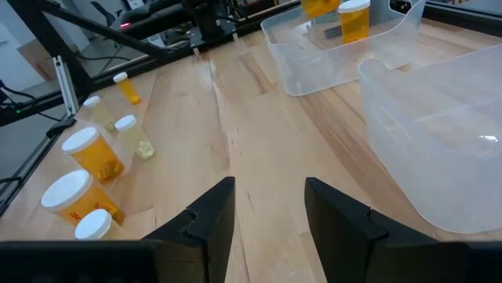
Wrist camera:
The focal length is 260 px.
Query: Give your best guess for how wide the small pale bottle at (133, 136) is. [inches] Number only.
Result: 1.1
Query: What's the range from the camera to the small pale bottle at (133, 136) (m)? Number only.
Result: 0.332
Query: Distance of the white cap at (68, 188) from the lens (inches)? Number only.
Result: 9.3
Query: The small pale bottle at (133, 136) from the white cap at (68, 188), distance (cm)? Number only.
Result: 11.0
